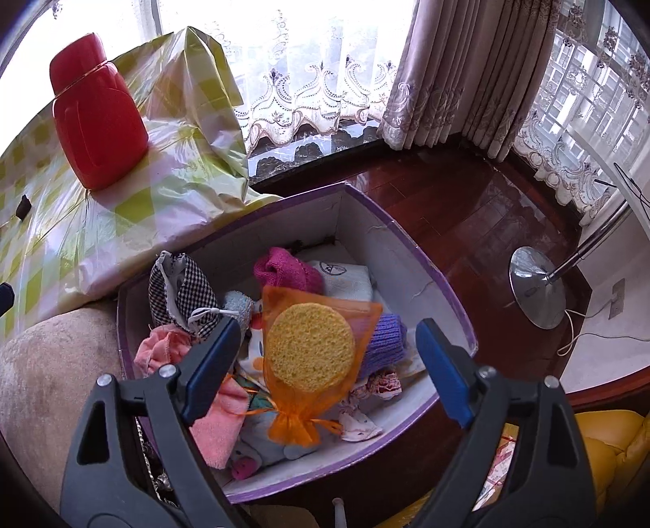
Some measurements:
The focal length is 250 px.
Relative to the pink terry cloth near (221, 422), the purple ribbed knit near (383, 340) is further back by 71mm.
The black-and-white checked drawstring bag near (179, 293) has a depth from the camera of 196mm.
From the viewpoint of this photo, the box near (406, 252) is 265mm away.
Looking through the camera, the magenta towel near (288, 268) is about 234mm away.
Of the surface at (144, 144) and the surface at (322, 461), the lower depth value goes to the surface at (322, 461).
Checking the surface at (189, 214) against the surface at (323, 135), the farther from the camera turns out to be the surface at (323, 135).
